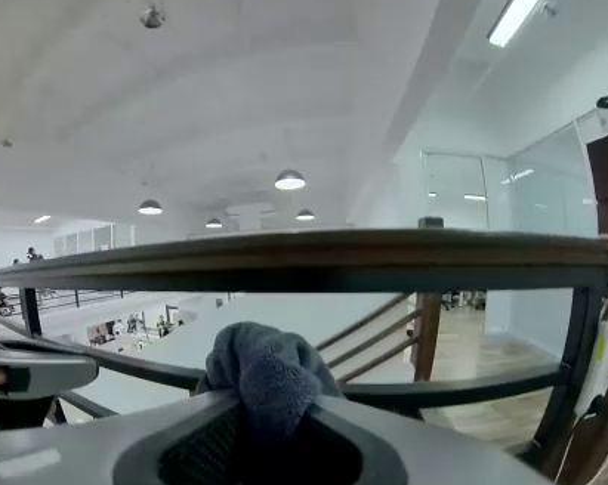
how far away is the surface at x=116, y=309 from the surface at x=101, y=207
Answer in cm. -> 248.3 centimeters
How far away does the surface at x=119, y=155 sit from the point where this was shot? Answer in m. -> 3.798 meters
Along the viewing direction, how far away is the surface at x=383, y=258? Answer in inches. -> 10.6 inches
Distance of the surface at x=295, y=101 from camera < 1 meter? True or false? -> false
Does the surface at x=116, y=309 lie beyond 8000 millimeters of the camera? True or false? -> false
